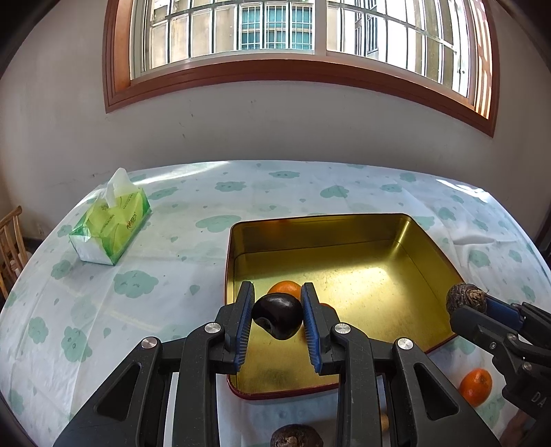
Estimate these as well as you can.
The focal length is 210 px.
Range to the spot at pixel (411, 170)?
61.1 cm
Range to the spot at pixel (225, 180)?
43.0 cm
Range to the spot at pixel (303, 221)?
24.4 cm
Range to the spot at pixel (172, 205)?
35.5 cm
Range to the spot at pixel (257, 77)?
47.1 cm
Range to the spot at pixel (331, 406)?
12.3 cm
Report the depth value at the spot at pixel (226, 315).
9.0 cm
What is the direct line distance between the spot at pixel (172, 205) and the spot at pixel (303, 221)?
25.2 cm
